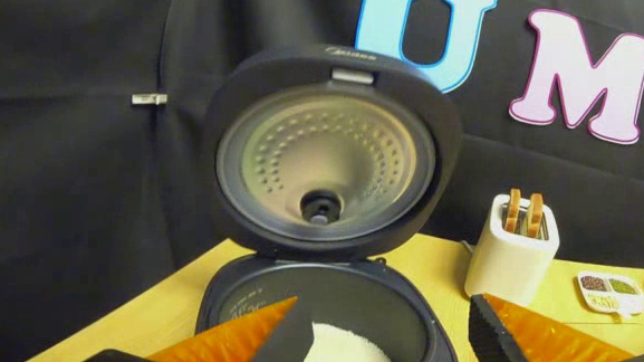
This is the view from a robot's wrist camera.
Prompt: quick check: pixel (172, 112) or pixel (384, 30) closer to cam?
Response: pixel (384, 30)

Prompt: is pixel (294, 50) more distant from the lens than pixel (127, 228)
Response: No.

Prompt: From the viewpoint of this shot, is pixel (497, 263) under 11 in away?
Response: No.

Prompt: Camera distance of pixel (160, 36) (inches)?
Response: 33.4

Prompt: How far off is pixel (380, 269) from whoever took this picture (inches)?
Response: 16.0

Prompt: If you stretched a string from pixel (380, 269) straight to pixel (497, 263), how long would it be (inches)?
Response: 9.9

Prompt: What's the length of the vector from pixel (384, 30) to pixel (160, 36) (inches)?
Response: 24.3

